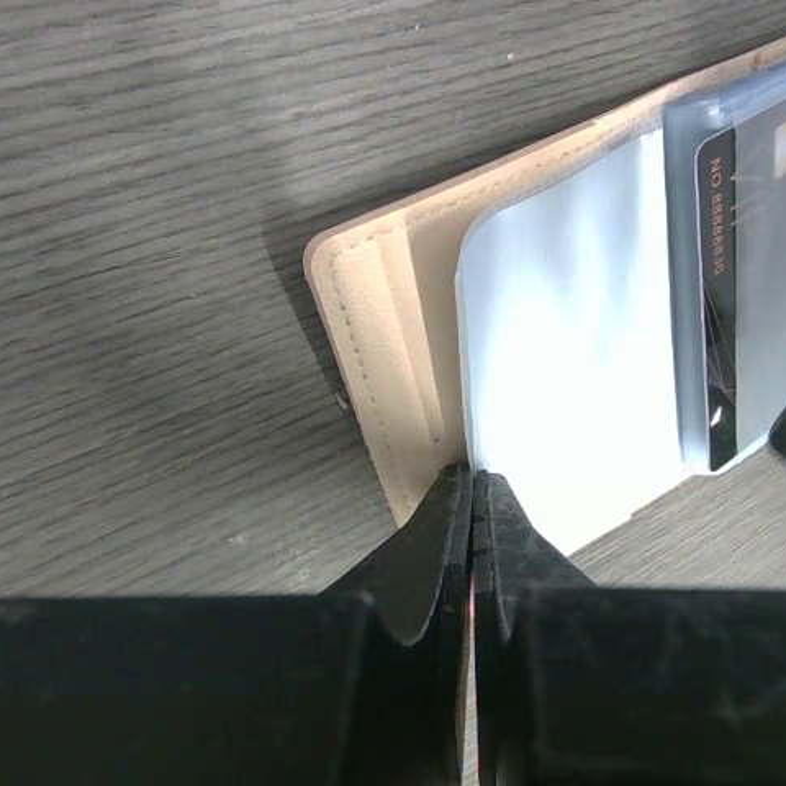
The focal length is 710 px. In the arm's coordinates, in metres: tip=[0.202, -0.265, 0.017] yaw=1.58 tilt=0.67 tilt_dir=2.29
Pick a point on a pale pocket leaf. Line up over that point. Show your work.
Pale pocket leaf: at (575, 361)
Spot straight below the gripper: (453, 470)
Error right in the picture ≈ 0.026 m
Error up in the picture ≈ 0.022 m
Picture right, in the arm's axes = (cos(yaw), sin(yaw)) = (cos(1.58), sin(1.58)) = (-0.009, 1.000)
Picture up, in the arm's axes = (-sin(yaw), cos(yaw)) = (-1.000, -0.009)
Move = error right × picture right + error up × picture up = 0.026 × (-0.009, 1.000) + 0.022 × (-1.000, -0.009) = (-0.022, 0.026) m
New position = tip + move = (0.202, -0.265) + (-0.022, 0.026) = (0.180, -0.239) m
Distance to move = √((-0.022)² + 0.026²) = 0.034 m
Lined up to begin with (within 0.02 m)? 0.034 ≥ 0.02, so no
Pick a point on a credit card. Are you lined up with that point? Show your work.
Credit card: at (785, 248)
Spot straight below the gripper: (453, 470)
Error right in the picture ≈ 0.080 m
Error up in the picture ≈ 0.041 m
Picture right, in the arm's axes = (cos(yaw), sin(yaw)) = (cos(1.58), sin(1.58)) = (-0.009, 1.000)
Picture up, in the arm's axes = (-sin(yaw), cos(yaw)) = (-1.000, -0.009)
Move = error right × picture right + error up × picture up = 0.080 × (-0.009, 1.000) + 0.041 × (-1.000, -0.009) = (-0.042, 0.080) m
New position = tip + move = (0.202, -0.265) + (-0.042, 0.080) = (0.160, -0.185) m
Distance to move = √((-0.042)² + 0.080²) = 0.090 m
Lined up (within 0.02 m)? 0.090 ≥ 0.02, so no
